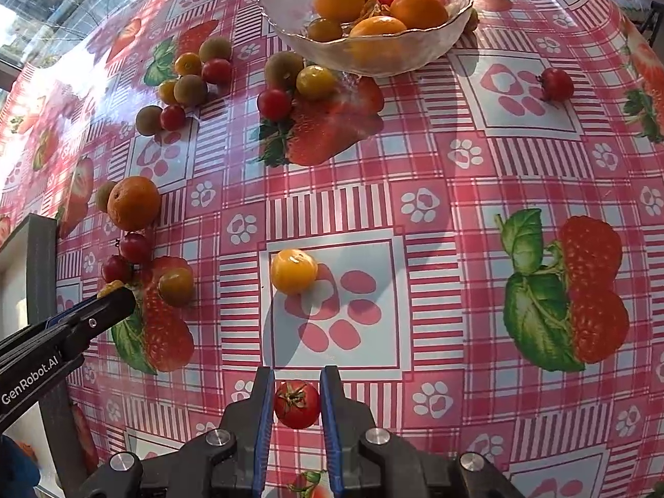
The lone yellow tomato at (x=294, y=271) has a width of 2.3 centimeters.
Measured from the camera, the red cherry tomato at (x=297, y=403) is 11.5 centimeters away.
